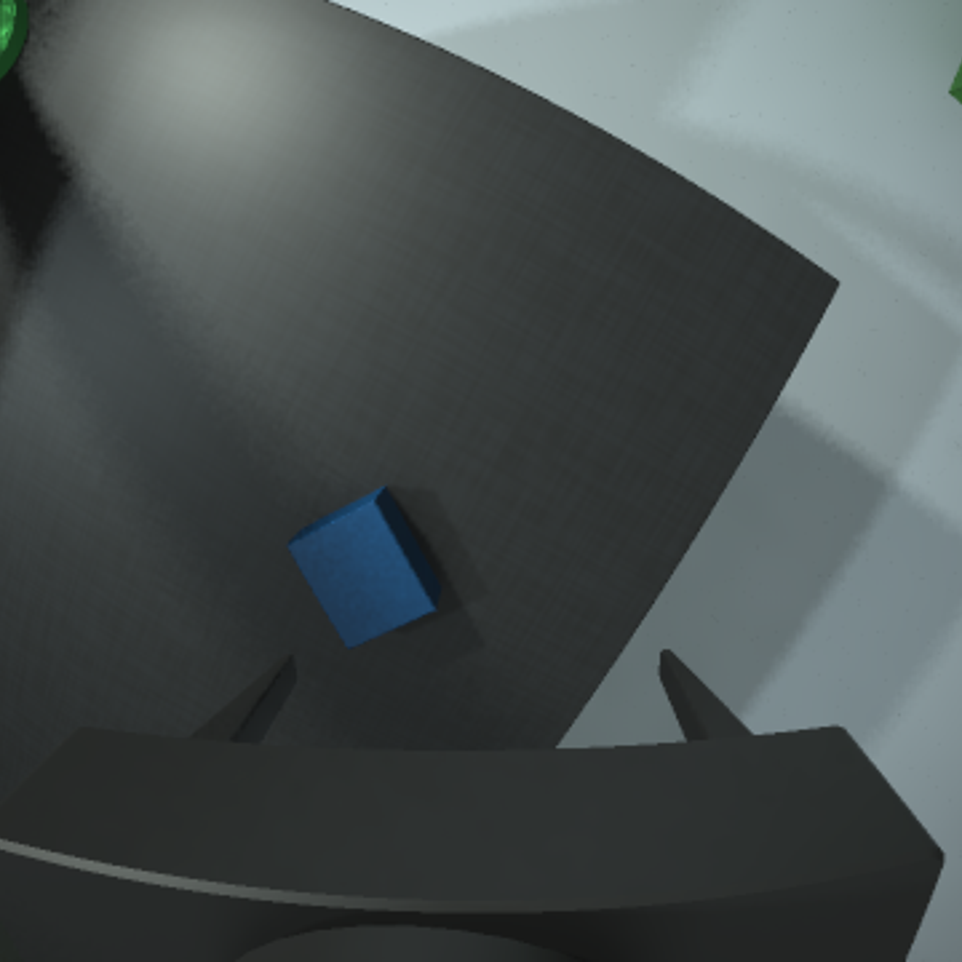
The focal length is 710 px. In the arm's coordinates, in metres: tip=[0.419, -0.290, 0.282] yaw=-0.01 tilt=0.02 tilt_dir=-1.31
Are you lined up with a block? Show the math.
Block: pixel (367, 567)
Where the gripper would land: (494, 457)
Error right in the image ≈ -0.073 m
Error up in the image ≈ -0.055 m
Image right, in the arm's axes = (cos(yaw), sin(yaw)) = (cos(-0.01), sin(-0.01)) = (1.000, -0.010)
Image up, in the arm's axes = (-sin(yaw), cos(yaw)) = (0.010, 1.000)
Move = error right × image right + error up × image up = -0.073 × (1.000, -0.010) + (-0.055) × (0.010, 1.000) = (-0.074, -0.054) m
Goal = tip + move = (0.419, -0.290) + (-0.074, -0.054) = (0.345, -0.344) m
Distance to move = √((-0.074)² + (-0.054)²) = 0.092 m
Lined up (within 0.02 m)? 0.092 ≥ 0.02, so no
